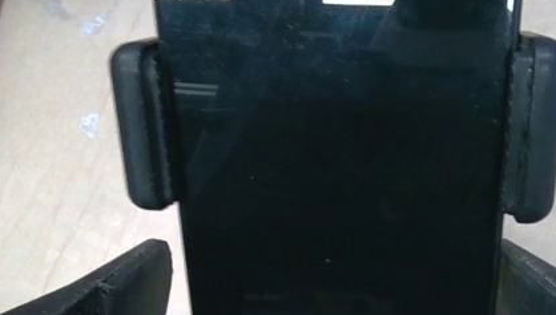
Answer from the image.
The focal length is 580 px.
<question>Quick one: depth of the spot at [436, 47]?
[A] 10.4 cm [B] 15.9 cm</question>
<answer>[A]</answer>
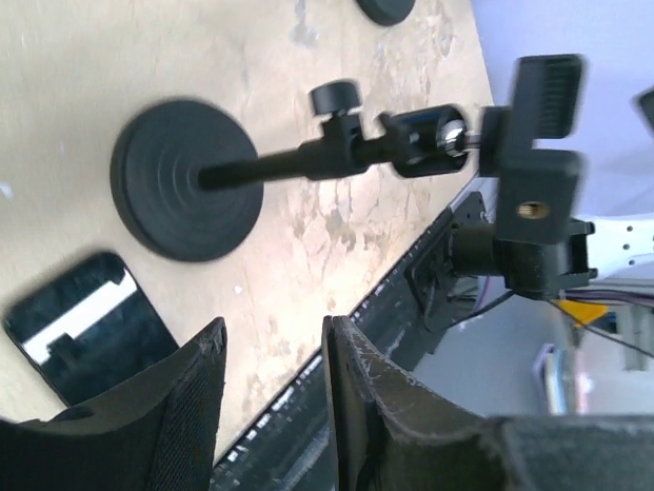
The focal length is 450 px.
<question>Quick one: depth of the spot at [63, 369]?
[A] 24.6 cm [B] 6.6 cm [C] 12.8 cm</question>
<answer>[A]</answer>
